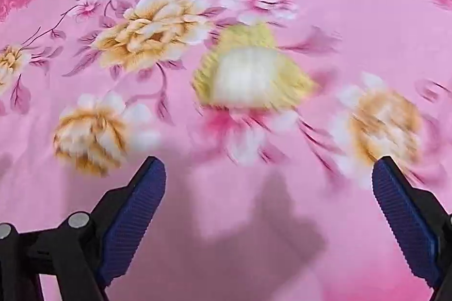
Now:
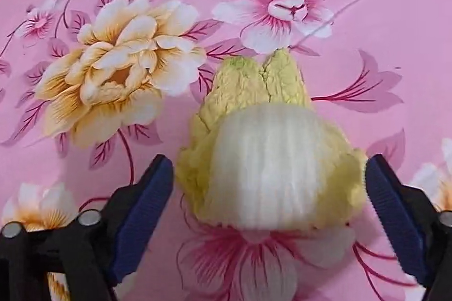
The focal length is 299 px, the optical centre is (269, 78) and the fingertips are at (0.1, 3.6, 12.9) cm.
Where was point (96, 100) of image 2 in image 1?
[139, 49]
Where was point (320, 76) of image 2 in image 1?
[285, 37]
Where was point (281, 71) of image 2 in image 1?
[260, 33]
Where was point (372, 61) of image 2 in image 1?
[320, 31]
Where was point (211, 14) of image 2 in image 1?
[218, 4]
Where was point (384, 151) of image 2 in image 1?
[320, 76]
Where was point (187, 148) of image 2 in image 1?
[201, 69]
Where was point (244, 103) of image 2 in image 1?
[236, 47]
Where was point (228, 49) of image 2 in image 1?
[228, 22]
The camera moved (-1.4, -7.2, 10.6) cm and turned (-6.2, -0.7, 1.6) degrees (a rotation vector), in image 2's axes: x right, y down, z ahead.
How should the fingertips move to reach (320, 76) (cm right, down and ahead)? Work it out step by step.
In image 1: (285, 37)
Lens distortion: small
With the camera's turn undone = (285, 37) rotated by (6.2, 0.7, -1.6) degrees = (287, 3)
Disparity in y = 3 - 76 = -73 px
Pixels from centre = 3 - 78 = -75 px
Depth = (focal length · move down - pixels from centre · move ahead) / disparity = (299 · (-7.2) - (-75) · 10.6) / (-73) = (-2152.8 - (-795)) / (-73) = -1357.8 / (-73) = 18.6 cm
Right of the camera = (x - centre x) · depth / focal length = (320 - 269) · 18.6 / 299 = 3.2 cm
Down from the camera = (y - centre y) · depth / focal length = (76 - 78) · 18.6 / 299 = -0.1 cm
From the fingertips = (right, down, depth) - fingertips = (3.2, -0.1, 18.6) - (0.1, 3.6, 12.9) = (3.1, -3.7, 5.7) cm
If I closed now, would that point be between the fingertips? no
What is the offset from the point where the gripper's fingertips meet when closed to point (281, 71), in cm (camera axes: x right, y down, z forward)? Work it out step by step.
In image 1: (260, 33)
Lens distortion: small
With the camera's turn undone = (260, 33) rotated by (6.2, 0.7, -1.6) degrees = (262, -1)
Disparity in y = -1 - 71 = -72 px
Pixels from centre = -1 - 78 = -79 px
Depth = (focal length · move down - pixels from centre · move ahead) / disparity = (299 · (-7.2) - (-79) · 10.6) / (-72) = (-2152.8 - (-837.4)) / (-72) = -1315.4 / (-72) = 18.3 cm
Right of the camera = (x - centre x) · depth / focal length = (281 - 269) · 18.3 / 299 = 0.7 cm
Down from the camera = (y - centre y) · depth / focal length = (71 - 78) · 18.3 / 299 = -0.4 cm
From the fingertips = (right, down, depth) - fingertips = (0.7, -0.4, 18.3) - (0.1, 3.6, 12.9) = (0.6, -4.0, 5.4) cm
If I closed now, would that point be between the fingertips? no
